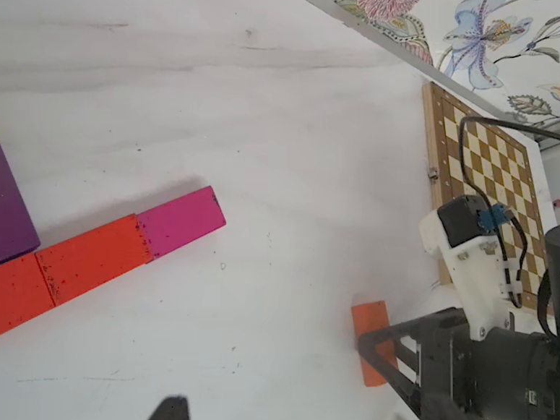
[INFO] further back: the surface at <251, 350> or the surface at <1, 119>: The surface at <251, 350>.
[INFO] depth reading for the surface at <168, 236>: 31.8 centimeters.
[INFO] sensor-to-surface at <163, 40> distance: 37.1 centimeters.
